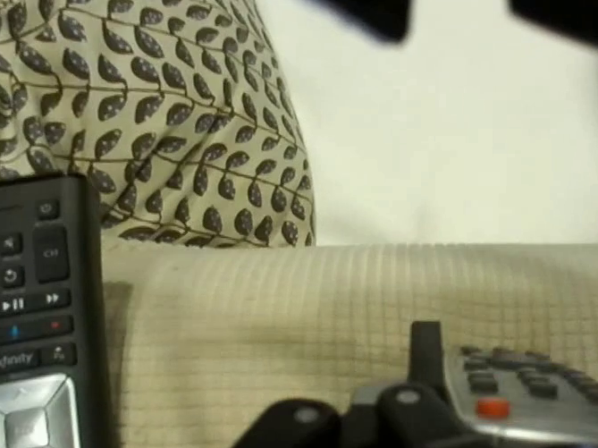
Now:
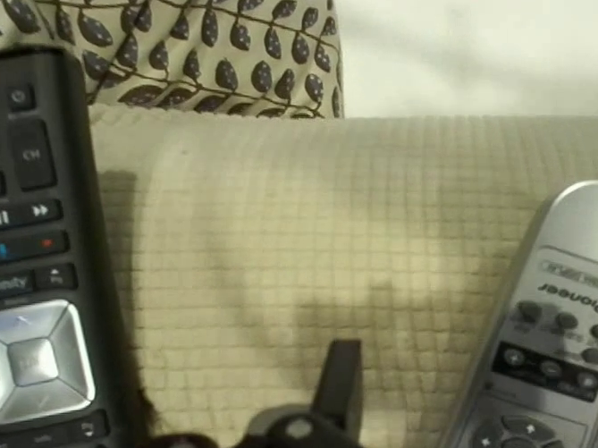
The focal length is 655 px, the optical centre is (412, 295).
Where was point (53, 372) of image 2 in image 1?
[44, 440]
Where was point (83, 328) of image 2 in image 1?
[77, 400]
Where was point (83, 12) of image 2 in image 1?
[93, 165]
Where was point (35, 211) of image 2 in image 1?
[48, 299]
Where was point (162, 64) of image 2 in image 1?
[156, 209]
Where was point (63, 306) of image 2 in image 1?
[62, 380]
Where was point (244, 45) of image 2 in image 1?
[230, 195]
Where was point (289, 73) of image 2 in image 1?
[268, 219]
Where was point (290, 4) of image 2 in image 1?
[272, 163]
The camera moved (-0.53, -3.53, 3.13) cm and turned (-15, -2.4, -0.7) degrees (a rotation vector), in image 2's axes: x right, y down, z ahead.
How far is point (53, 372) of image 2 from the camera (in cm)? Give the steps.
Match in image 1: (44, 440)
Lens distortion: small
With the camera's turn undone = (44, 440) rotated by (15, 2.4, 0.7) degrees = (86, 261)
Disparity in y = 261 − 372 = -111 px
Pixels from centre = 261 − 295 = -34 px
Depth = (focal length × move down − pixels from centre × move ahead) ÷ disparity = (655 × (-3.53) − (-34) × 3.13) ÷ (-111) = (-2312.15 − (-106.42)) ÷ (-111) = -2205.73 ÷ (-111) = 19.9 cm
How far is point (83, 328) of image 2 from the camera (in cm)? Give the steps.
Match in image 1: (77, 400)
Lens distortion: small
With the camera's turn undone = (77, 400) rotated by (15, 2.4, 0.7) degrees = (113, 223)
Disparity in y = 223 − 328 = -105 px
Pixels from centre = 223 − 295 = -72 px
Depth = (focal length × move down − pixels from centre × move ahead) ÷ disparity = (655 × (-3.53) − (-72) × 3.13) ÷ (-105) = (-2312.15 − (-225.36)) ÷ (-105) = -2086.79 ÷ (-105) = 19.9 cm
